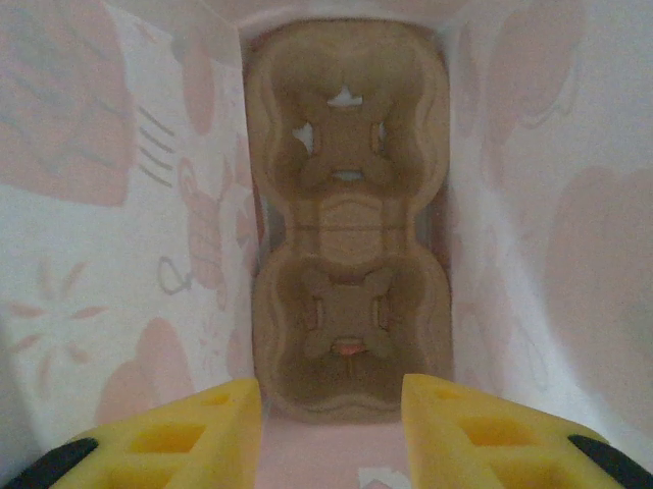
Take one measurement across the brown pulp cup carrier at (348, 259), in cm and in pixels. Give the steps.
Real size ≈ 20.8 cm
Edges: (346, 20), (350, 421)
Size in pixels = √((350 - 346)² + (421 - 20)²) = 401 px
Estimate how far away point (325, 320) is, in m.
0.25
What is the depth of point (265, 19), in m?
0.19
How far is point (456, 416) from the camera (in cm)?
7.0
